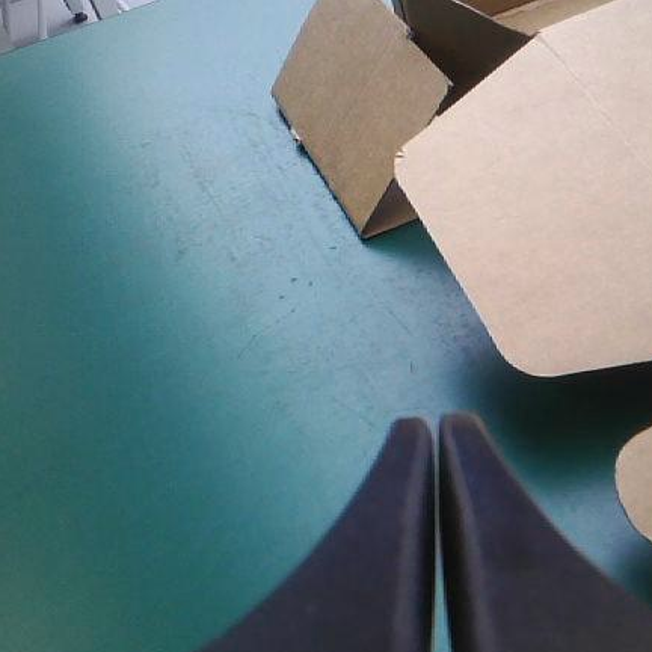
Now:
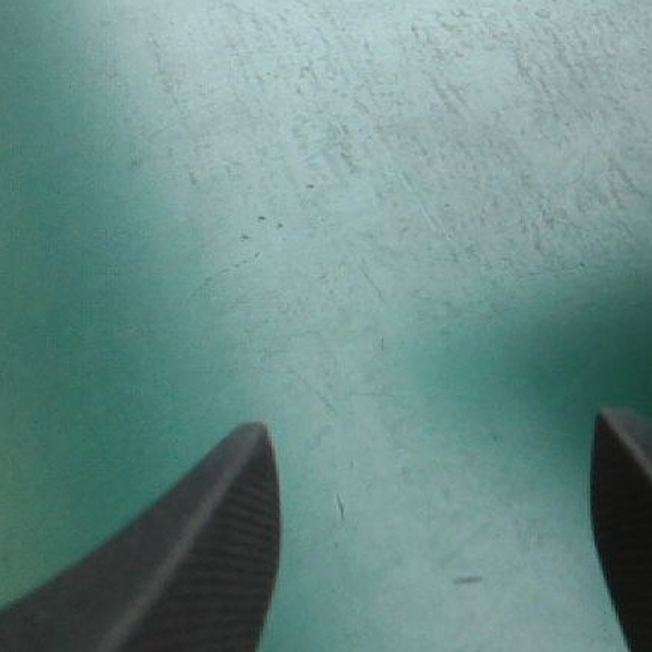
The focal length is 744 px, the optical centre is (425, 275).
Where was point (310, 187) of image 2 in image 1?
[333, 249]
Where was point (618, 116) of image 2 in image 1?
hidden
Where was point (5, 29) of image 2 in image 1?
[61, 162]
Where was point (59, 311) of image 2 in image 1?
[132, 378]
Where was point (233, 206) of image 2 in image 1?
[269, 273]
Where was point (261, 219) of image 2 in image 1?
[294, 280]
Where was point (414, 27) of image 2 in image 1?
hidden
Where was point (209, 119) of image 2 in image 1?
[240, 207]
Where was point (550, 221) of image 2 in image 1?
hidden
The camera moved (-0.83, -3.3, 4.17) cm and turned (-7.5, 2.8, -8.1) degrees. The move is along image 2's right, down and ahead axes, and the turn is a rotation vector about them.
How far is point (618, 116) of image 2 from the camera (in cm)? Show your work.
In image 1: hidden, so can't triangulate
Depth ≈ 38.7 cm
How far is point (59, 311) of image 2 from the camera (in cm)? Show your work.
In image 1: (132, 378)
Lens distortion: small
With the camera's turn undone = (132, 378) rotated by (7.5, -2.8, 8.1) degrees = (86, 236)
Disparity in y = 236 - 311 = -75 px
Pixels from centre = 236 - 275 = -39 px
Depth = (focal length · move down - pixels from centre · move ahead) / disparity = (744 · (-3.3) - (-39) · 4.17) / (-75) = (-2455.2 - (-162.63)) / (-75) = -2292.57 / (-75) = 30.6 cm
